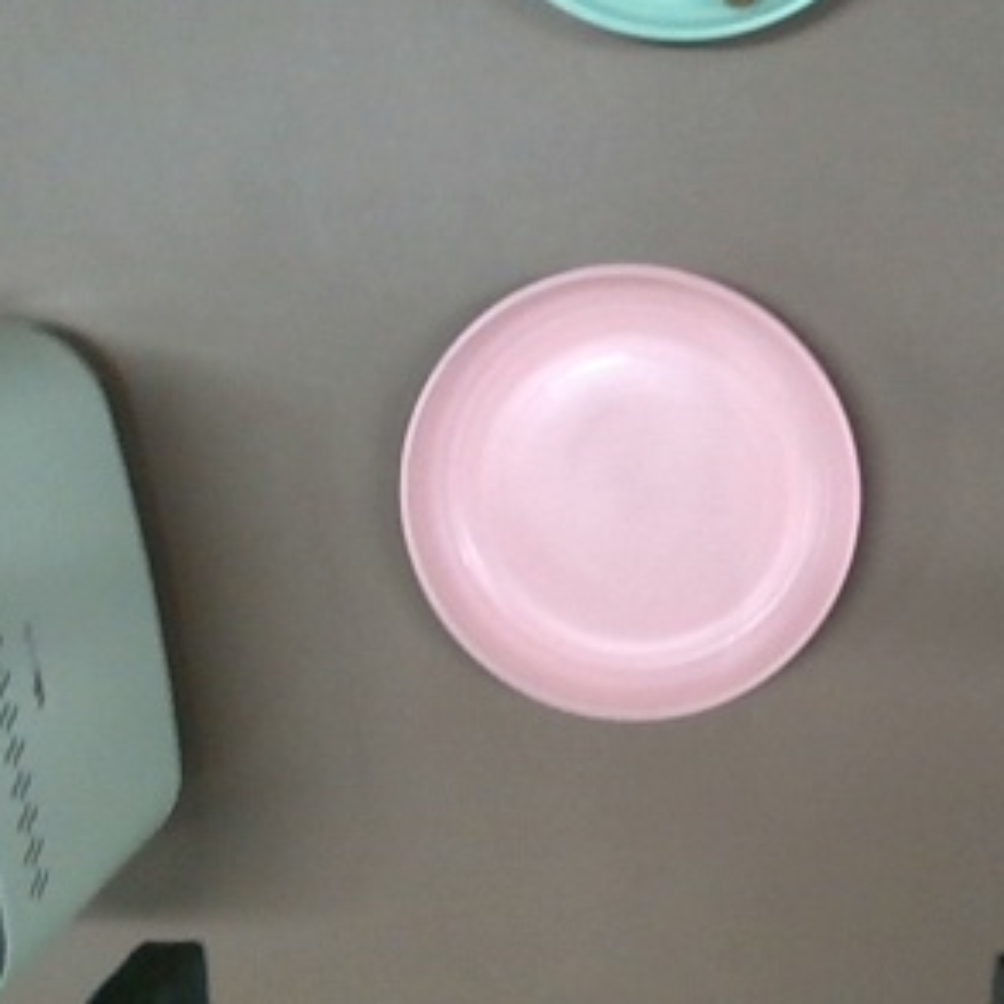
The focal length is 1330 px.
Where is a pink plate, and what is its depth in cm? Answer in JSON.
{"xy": [632, 488], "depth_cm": 59.6}
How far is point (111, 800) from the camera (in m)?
0.550
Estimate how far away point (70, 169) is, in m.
0.578
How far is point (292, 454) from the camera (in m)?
0.602
